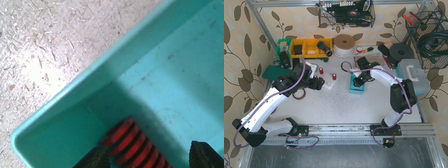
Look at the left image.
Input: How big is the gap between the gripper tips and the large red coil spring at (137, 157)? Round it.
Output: roughly 2 in
